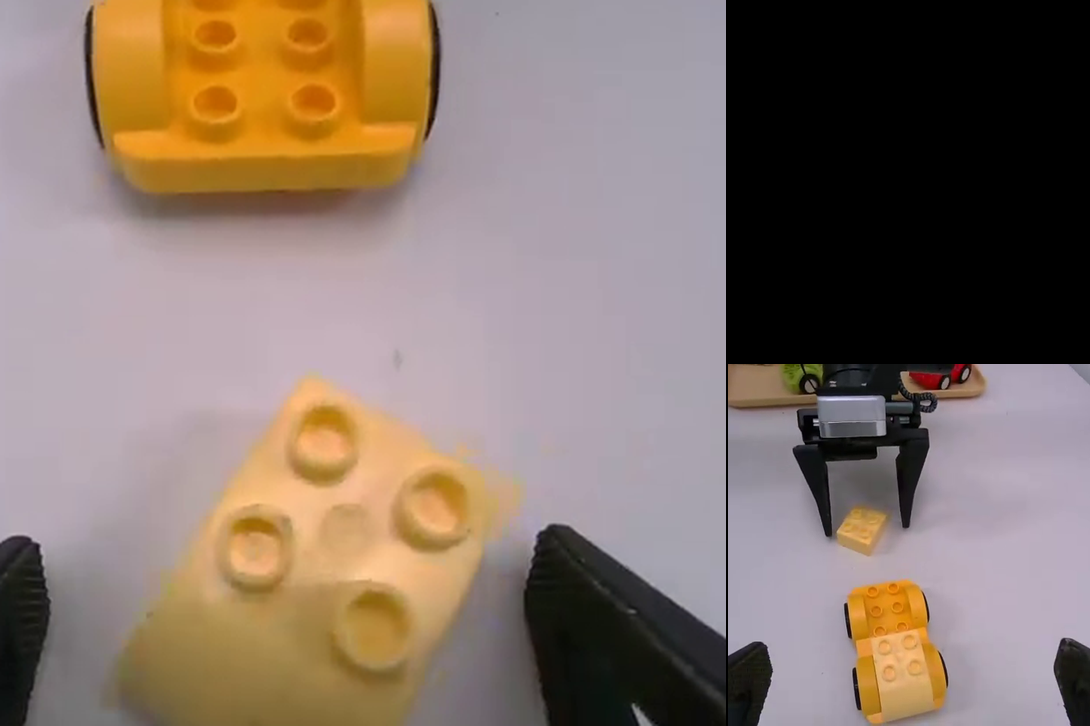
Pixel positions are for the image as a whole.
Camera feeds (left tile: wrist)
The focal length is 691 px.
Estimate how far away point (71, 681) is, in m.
0.097
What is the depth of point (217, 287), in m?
0.125
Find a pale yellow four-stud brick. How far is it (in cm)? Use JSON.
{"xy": [339, 536], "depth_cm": 8.7}
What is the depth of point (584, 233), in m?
0.131
